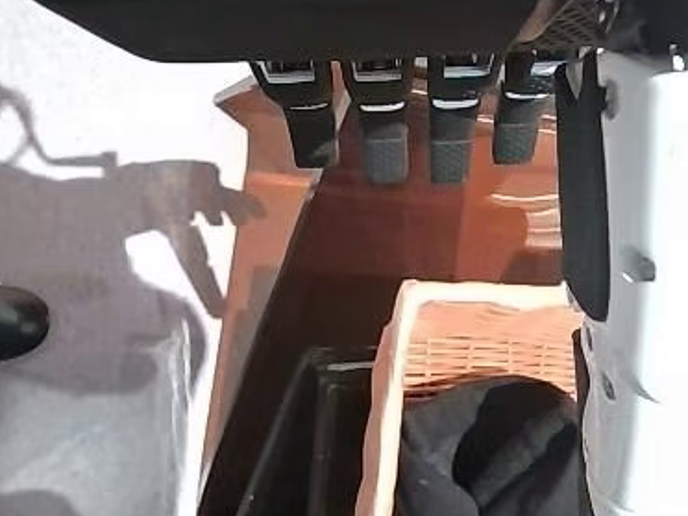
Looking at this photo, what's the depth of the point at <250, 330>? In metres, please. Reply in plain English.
The point at <250, 330> appears at a camera distance of 0.605 m.
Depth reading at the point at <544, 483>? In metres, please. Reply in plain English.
The distance between the lens and the point at <544, 483> is 0.260 m.
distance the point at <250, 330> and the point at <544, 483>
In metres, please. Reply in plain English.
Measured point to point, the point at <250, 330> and the point at <544, 483> are 0.389 m apart.
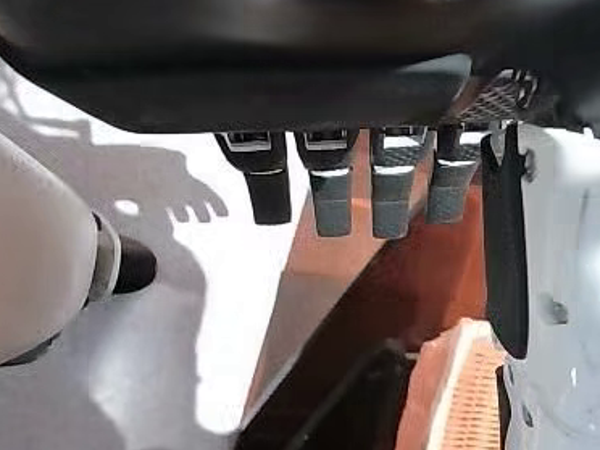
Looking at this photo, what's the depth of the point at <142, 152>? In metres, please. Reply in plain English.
The point at <142, 152> appears at a camera distance of 0.582 m.
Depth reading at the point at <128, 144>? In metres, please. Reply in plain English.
The distance between the lens and the point at <128, 144> is 0.578 m.
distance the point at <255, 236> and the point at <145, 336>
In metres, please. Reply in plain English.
Measured point to point, the point at <255, 236> and the point at <145, 336> are 0.162 m apart.
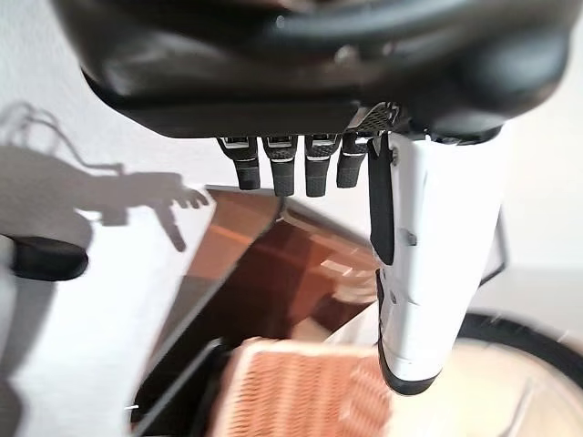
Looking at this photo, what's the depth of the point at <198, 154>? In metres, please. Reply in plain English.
The point at <198, 154> appears at a camera distance of 0.606 m.
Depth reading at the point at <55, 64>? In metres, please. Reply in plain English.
The distance between the lens and the point at <55, 64> is 0.479 m.
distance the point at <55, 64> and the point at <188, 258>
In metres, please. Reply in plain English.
Measured point to point, the point at <55, 64> and the point at <188, 258> are 0.391 m apart.
